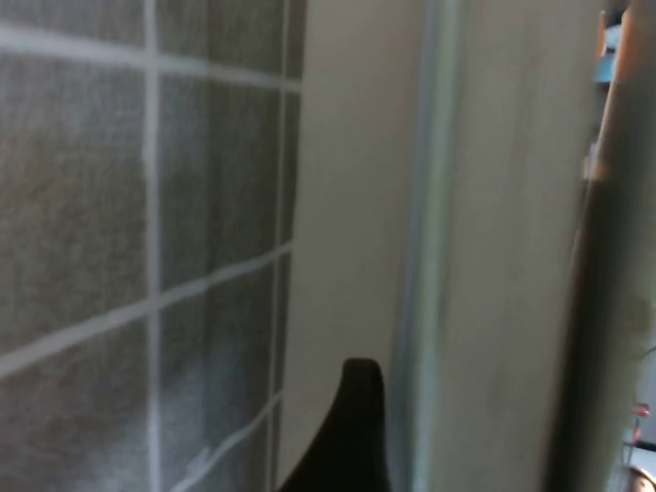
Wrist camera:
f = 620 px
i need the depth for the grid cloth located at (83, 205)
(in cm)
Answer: about 8.7 centimeters
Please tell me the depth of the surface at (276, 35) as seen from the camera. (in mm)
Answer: about 134 millimeters
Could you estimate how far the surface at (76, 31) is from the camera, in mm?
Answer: about 81 millimeters
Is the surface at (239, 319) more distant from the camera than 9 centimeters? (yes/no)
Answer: yes
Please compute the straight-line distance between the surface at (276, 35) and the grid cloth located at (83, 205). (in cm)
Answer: about 6.7 centimeters
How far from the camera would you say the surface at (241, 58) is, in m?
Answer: about 0.121 meters
